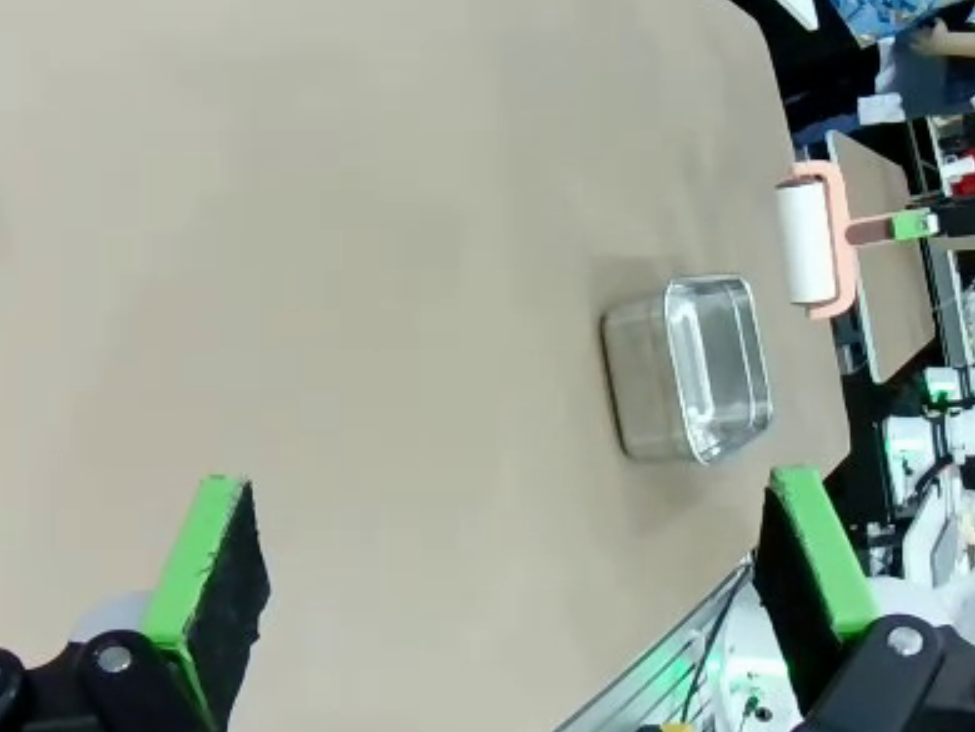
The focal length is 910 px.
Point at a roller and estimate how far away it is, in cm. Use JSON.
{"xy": [801, 248], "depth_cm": 73.8}
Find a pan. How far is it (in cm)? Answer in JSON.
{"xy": [688, 366], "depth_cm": 59.3}
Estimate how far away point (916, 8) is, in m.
1.79
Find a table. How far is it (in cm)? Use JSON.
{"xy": [203, 131], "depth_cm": 36.3}
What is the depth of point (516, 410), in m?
0.51
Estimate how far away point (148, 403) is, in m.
0.31
